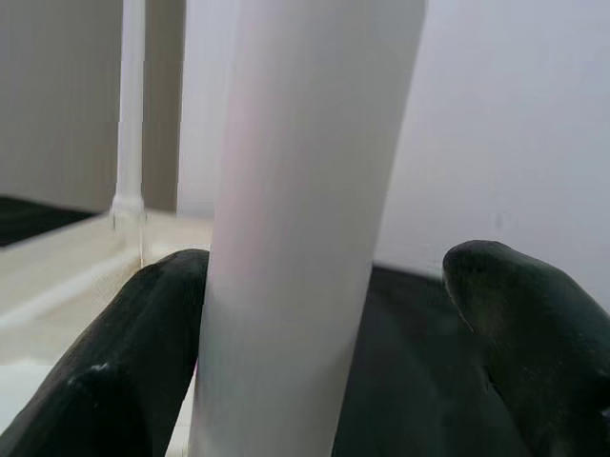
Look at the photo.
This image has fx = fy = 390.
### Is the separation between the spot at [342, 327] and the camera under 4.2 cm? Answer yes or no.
no

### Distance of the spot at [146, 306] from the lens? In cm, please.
6.7 cm

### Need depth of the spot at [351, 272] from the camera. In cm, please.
8.0 cm

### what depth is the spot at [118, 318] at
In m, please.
0.064 m

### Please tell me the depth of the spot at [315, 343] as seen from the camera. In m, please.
0.078 m

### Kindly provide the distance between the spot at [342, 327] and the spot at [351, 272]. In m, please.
0.012 m

